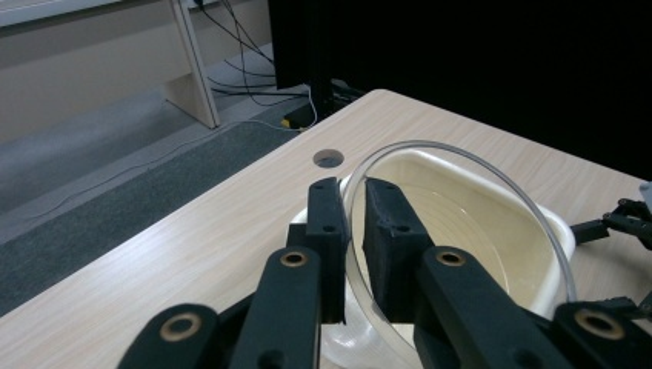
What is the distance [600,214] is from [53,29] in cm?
160.2

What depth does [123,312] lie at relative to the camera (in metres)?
0.356

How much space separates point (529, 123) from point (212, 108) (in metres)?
1.431

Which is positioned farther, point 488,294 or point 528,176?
point 528,176

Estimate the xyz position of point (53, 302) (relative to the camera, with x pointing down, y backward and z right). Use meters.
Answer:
(0.133, -0.370, -0.304)

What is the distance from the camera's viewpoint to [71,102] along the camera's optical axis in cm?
129.3

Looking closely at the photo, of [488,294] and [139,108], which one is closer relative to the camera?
[488,294]

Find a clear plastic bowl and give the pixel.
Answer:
[463,202]

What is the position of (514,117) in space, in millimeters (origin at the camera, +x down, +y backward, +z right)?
(-214, -1069, 614)

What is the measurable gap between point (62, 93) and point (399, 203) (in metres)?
1.588

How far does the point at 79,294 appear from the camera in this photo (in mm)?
375

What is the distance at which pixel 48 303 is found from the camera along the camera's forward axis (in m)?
0.369

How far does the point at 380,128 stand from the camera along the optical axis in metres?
0.591

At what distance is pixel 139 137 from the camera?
1762 mm

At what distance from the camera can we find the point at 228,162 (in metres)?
1.572

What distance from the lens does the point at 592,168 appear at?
487 mm

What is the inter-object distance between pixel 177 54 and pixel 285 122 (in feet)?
1.927

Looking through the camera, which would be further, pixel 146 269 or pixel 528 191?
pixel 528 191
